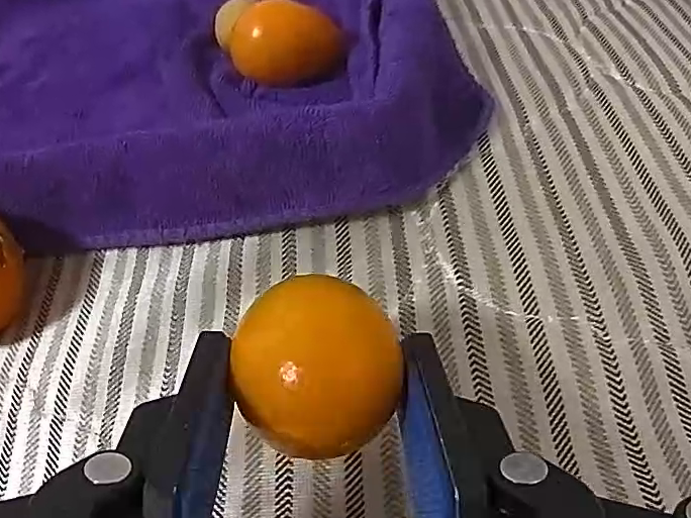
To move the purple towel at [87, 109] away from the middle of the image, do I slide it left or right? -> Left.
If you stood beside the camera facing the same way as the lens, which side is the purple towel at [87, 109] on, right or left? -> Left.
